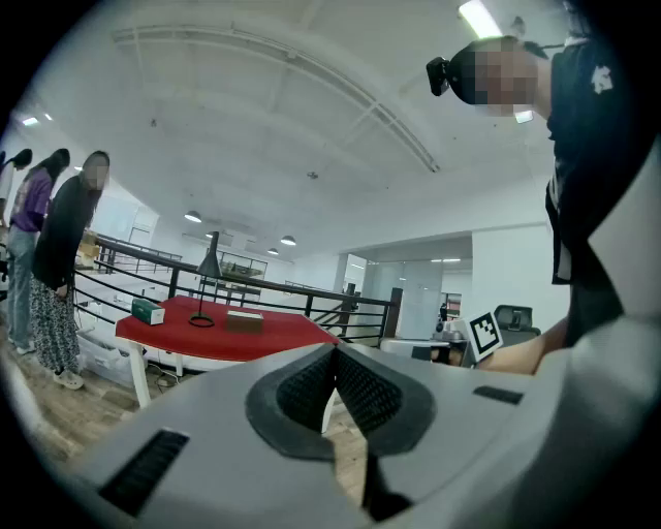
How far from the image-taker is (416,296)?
4191 mm

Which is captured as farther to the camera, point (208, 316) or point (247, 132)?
point (247, 132)

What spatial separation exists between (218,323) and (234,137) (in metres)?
3.892

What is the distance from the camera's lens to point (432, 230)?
2.292 m

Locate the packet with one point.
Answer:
[148, 311]

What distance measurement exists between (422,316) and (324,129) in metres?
4.954

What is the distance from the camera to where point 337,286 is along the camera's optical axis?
16.234 ft

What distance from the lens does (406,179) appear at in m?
2.905

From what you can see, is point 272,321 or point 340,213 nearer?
point 272,321

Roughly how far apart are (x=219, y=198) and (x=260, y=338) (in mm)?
6255

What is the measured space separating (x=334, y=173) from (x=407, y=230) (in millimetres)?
2176

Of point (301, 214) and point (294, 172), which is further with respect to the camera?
point (301, 214)

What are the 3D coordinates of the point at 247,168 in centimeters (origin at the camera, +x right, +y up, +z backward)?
(-231.7, 259.9, -347.4)

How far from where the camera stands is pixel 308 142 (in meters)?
2.558

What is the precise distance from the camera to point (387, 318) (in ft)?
8.260

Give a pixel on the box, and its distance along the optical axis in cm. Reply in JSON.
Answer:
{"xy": [244, 319], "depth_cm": 74.8}

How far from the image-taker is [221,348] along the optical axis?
21.46 inches

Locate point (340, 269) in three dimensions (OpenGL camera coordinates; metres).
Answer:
(0.227, -0.130, -5.060)

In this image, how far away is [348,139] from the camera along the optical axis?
2.388 meters
